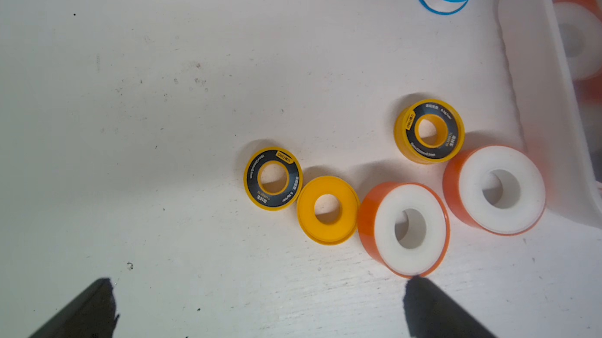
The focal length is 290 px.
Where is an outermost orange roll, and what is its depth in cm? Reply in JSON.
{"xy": [407, 201], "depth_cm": 23.9}
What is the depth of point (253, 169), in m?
0.266
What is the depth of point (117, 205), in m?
0.286
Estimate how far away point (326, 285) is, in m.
0.265
